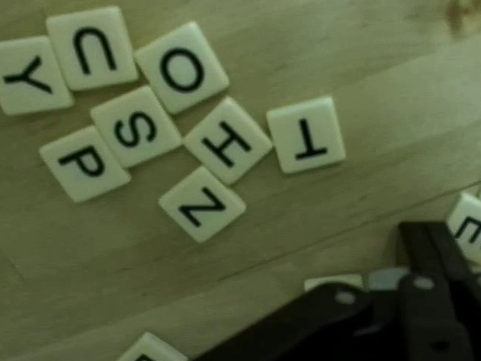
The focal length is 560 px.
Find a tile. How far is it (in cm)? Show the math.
Pixel: (31, 91)
Endpoints: (13, 40), (40, 111)
Apparent span = √((40 - 13)² + (111 - 40)²) = 76 px
Physical span ≈ 1.9 cm
Distance = focal length · physical span / apparent span = 560 · 1.9 / 76 = 14.0 cm
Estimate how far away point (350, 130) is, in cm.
15.9
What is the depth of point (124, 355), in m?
0.189
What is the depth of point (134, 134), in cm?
15.3
